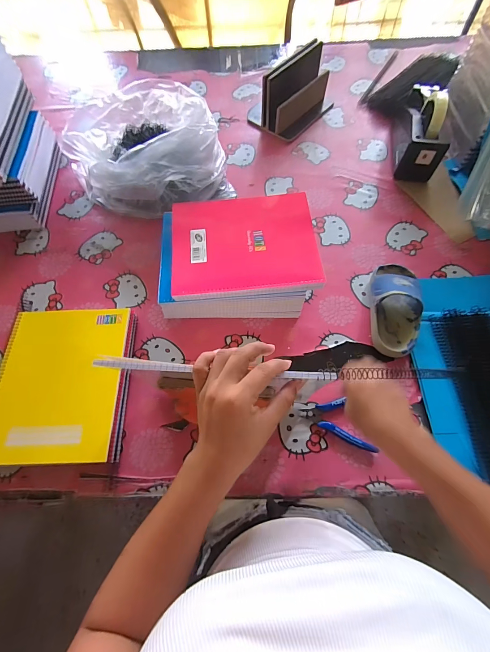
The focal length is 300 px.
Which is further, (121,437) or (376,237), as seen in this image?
(376,237)

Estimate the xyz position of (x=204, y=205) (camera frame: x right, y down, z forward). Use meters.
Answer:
(-0.075, -0.228, 0.563)

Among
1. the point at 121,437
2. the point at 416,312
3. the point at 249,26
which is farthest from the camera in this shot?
the point at 249,26

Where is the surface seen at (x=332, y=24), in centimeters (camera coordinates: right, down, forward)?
(39.1, -134.7, 133.9)

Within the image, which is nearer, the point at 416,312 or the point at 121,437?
the point at 121,437

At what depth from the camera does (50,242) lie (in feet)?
2.101

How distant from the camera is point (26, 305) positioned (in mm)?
578

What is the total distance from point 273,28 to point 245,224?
1.361m

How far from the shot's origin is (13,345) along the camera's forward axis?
0.515 metres

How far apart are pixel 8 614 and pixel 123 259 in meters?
1.700

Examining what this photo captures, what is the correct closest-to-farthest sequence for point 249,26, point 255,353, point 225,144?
1. point 255,353
2. point 225,144
3. point 249,26

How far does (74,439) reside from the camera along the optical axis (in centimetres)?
45.5

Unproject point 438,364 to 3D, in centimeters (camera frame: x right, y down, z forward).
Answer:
(32.2, 6.4, 49.9)

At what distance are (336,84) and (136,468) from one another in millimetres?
1067

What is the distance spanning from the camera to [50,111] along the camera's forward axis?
2.812 feet

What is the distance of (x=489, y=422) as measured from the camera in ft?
1.498

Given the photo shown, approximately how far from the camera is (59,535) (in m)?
1.369

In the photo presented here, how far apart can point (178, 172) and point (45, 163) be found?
0.296 m

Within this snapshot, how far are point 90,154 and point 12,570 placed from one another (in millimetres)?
1715

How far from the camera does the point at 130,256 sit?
623 millimetres

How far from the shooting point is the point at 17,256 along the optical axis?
2.077 feet

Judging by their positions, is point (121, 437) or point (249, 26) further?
point (249, 26)

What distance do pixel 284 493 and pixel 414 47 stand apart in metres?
1.231
